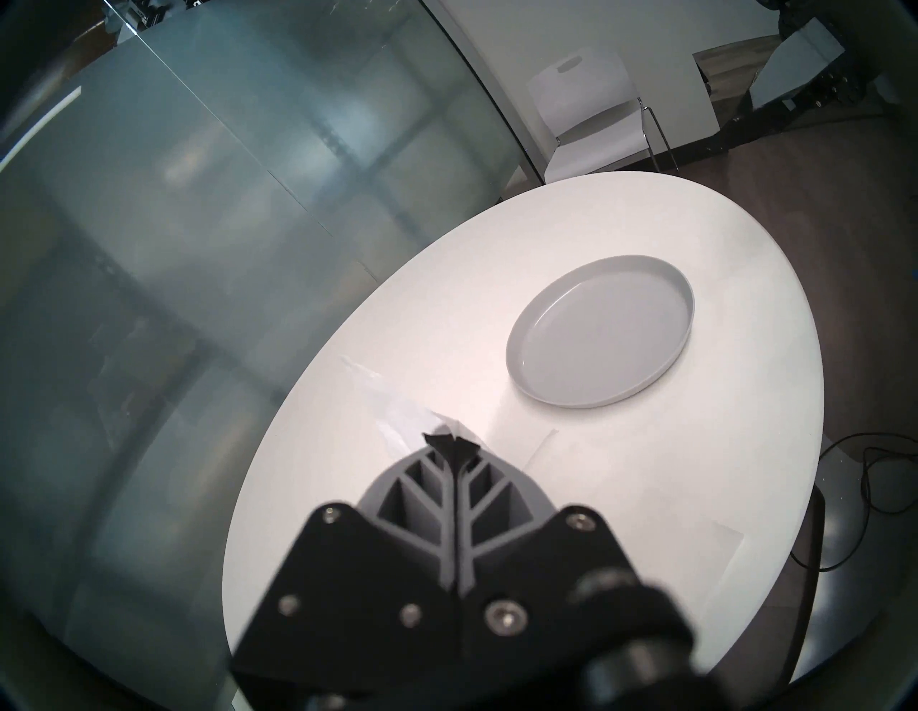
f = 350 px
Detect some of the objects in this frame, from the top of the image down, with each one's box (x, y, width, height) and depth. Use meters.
white plastic chair: [527, 47, 151, 136]; 1.480 m
gray oval tray: [506, 255, 188, 153]; 0.333 m

